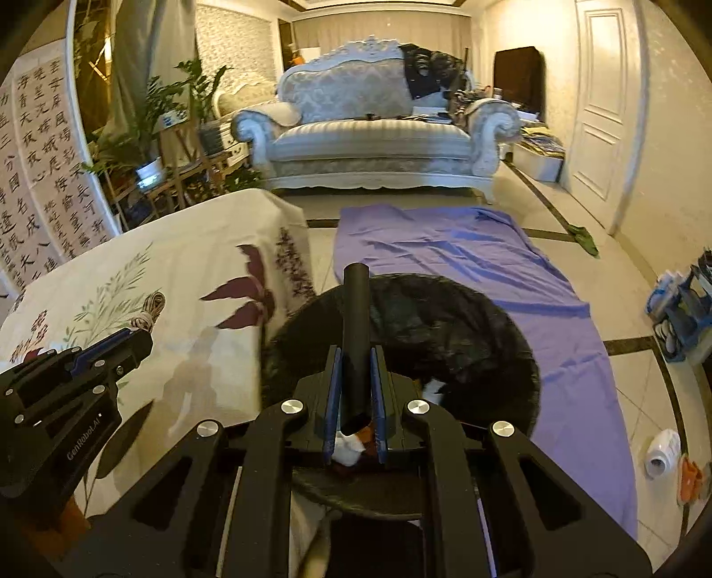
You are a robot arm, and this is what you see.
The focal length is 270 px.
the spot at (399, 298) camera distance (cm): 33
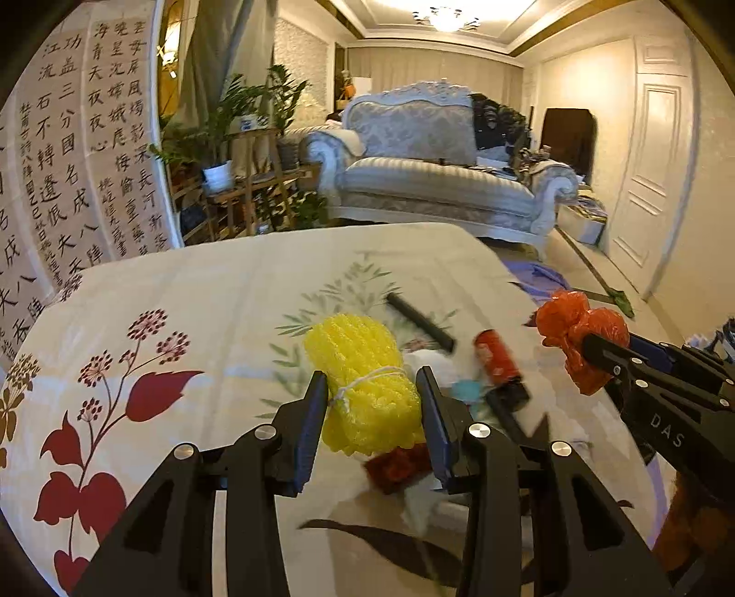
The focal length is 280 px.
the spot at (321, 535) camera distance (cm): 12
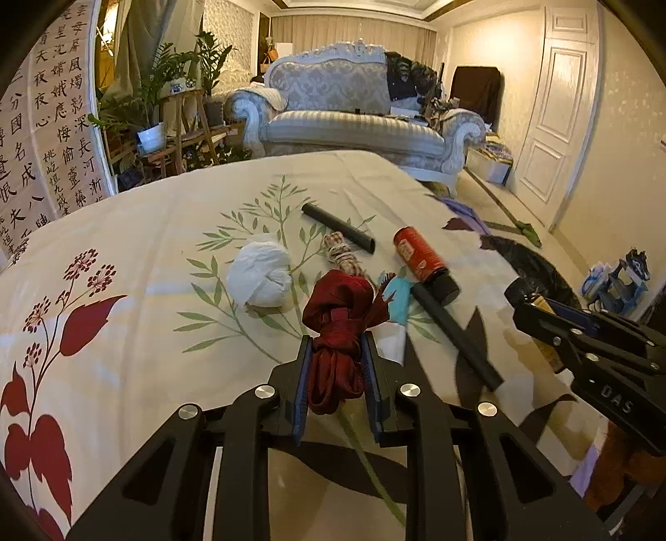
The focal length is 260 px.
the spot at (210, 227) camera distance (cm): 23
